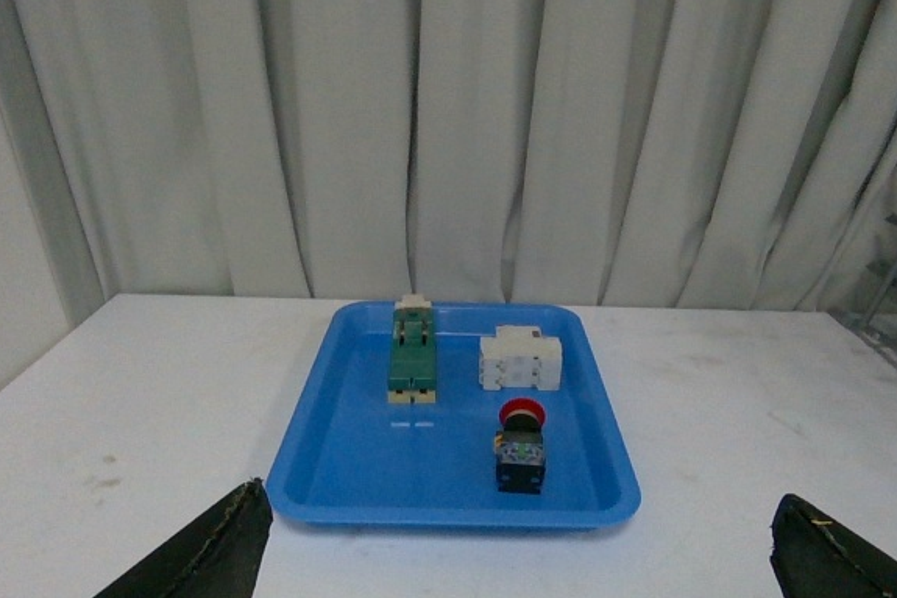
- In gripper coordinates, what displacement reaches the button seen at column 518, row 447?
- Right 4.0 cm; down 22.7 cm; forward 30.0 cm
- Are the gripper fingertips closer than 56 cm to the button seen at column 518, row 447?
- Yes
